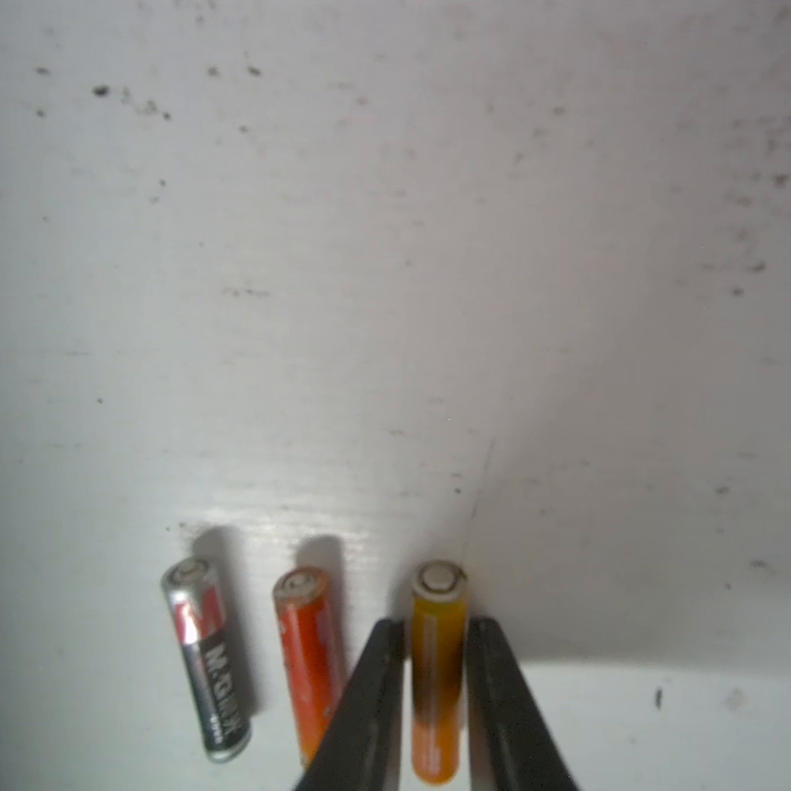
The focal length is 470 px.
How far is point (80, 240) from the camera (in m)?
0.081
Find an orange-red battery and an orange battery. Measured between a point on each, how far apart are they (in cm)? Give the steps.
Orange-red battery: at (311, 652), depth ≈ 9.1 cm
Orange battery: at (438, 582), depth ≈ 8.7 cm
Difference in the image plane ≈ 2.8 cm
Depth difference = 9.1 - 8.7 = 0.4 cm
Total distance = √(difference in the image plane² + depth difference²) = √(2.8² + 0.4²) = 2.8 cm
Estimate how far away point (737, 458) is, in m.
0.080
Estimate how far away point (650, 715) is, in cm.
9.6
